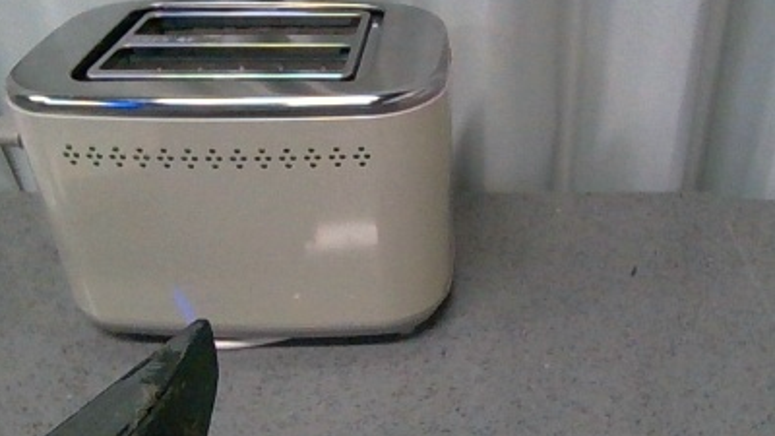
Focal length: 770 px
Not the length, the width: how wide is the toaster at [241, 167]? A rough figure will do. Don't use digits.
twenty-four centimetres
